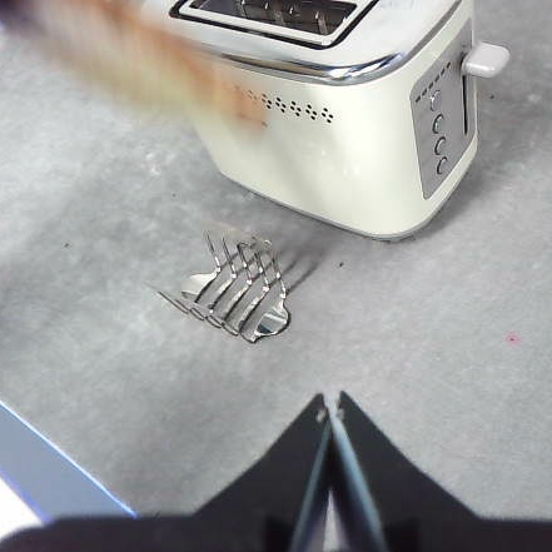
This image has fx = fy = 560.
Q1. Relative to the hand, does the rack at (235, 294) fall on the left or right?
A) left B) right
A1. A)

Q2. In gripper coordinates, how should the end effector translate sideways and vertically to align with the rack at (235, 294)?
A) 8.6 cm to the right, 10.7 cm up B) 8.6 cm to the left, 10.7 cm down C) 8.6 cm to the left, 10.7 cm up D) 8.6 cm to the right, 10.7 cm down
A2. B)

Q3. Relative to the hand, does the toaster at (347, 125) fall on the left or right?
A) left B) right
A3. B)

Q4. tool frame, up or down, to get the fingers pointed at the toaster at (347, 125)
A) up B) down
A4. A)

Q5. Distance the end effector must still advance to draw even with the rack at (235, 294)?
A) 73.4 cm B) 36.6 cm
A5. B)

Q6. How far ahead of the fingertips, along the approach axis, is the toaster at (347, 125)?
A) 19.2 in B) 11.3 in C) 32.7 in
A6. B)

